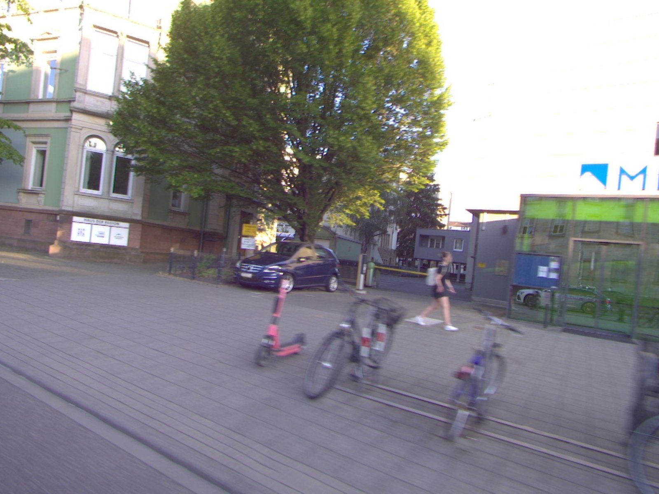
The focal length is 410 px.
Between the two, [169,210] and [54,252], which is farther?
[169,210]

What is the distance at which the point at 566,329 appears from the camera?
11748mm

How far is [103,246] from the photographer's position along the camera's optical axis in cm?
1647

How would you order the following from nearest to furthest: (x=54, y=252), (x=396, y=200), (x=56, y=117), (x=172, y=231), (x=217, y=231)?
(x=54, y=252) < (x=56, y=117) < (x=172, y=231) < (x=217, y=231) < (x=396, y=200)

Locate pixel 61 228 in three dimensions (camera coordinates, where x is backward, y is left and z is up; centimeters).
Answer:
(-1582, 1050, 70)

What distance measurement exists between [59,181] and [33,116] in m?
3.33

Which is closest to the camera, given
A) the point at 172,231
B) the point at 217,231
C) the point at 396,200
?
the point at 172,231

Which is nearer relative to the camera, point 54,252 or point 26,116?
point 54,252

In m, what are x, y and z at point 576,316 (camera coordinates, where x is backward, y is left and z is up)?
(-14.22, -8.59, -2.34)

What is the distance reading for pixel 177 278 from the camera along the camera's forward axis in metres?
13.5

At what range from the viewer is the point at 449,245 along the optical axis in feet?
169

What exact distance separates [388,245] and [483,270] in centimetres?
4459

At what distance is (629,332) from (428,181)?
9.68m

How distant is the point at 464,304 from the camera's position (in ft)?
55.0

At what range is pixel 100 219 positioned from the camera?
16.4 metres

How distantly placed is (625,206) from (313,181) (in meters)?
10.1

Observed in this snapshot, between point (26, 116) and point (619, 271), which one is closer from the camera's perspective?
point (619, 271)

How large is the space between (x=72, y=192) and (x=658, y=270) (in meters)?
22.5

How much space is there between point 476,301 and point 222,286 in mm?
11253

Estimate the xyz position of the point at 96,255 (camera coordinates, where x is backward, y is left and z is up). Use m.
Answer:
(-16.23, 9.39, -0.31)

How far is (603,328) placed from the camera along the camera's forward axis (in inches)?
511

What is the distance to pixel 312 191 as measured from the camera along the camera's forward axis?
1596 centimetres

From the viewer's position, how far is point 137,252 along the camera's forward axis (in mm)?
17002
